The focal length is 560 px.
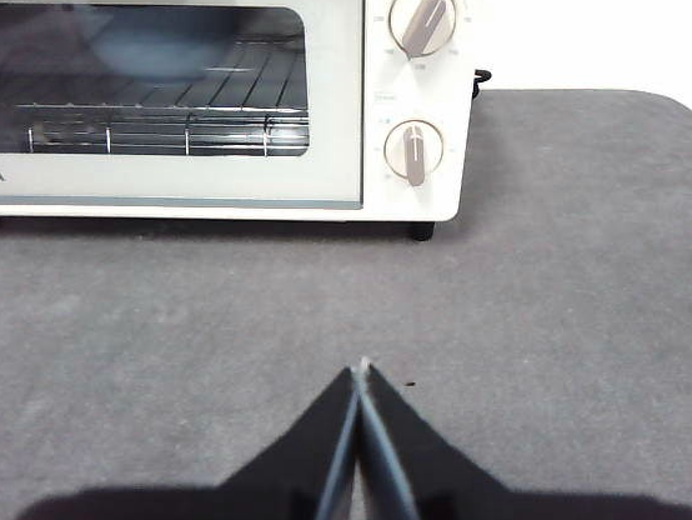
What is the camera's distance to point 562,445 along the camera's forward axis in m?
0.255

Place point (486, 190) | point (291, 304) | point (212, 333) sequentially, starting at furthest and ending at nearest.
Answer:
point (486, 190), point (291, 304), point (212, 333)

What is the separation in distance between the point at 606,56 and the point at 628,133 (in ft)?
0.553

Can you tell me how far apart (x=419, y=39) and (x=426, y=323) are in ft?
0.521

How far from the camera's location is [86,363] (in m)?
0.301

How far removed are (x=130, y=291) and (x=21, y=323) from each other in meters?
0.060

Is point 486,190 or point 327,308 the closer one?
point 327,308

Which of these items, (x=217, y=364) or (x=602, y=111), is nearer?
(x=217, y=364)

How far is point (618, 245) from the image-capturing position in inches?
15.93

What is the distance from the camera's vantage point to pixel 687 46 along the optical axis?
2.290 feet

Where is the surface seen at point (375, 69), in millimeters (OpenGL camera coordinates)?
(17, 110, -326)

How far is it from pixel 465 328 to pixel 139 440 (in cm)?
18.2

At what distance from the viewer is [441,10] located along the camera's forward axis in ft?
0.988

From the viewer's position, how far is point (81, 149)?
366 millimetres

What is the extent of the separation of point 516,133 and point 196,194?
14.40 inches

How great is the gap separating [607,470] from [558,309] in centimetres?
11.6

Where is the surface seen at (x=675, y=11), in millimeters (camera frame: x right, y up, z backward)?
(397, 300, -676)

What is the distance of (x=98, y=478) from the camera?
0.243 metres

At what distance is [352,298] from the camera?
1.150 ft

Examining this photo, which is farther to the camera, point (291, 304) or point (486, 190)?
point (486, 190)

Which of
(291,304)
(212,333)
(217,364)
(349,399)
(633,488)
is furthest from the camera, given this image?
(291,304)

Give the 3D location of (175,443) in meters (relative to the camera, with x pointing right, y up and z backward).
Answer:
(-0.077, -0.083, -0.258)

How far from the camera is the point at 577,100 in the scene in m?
0.689
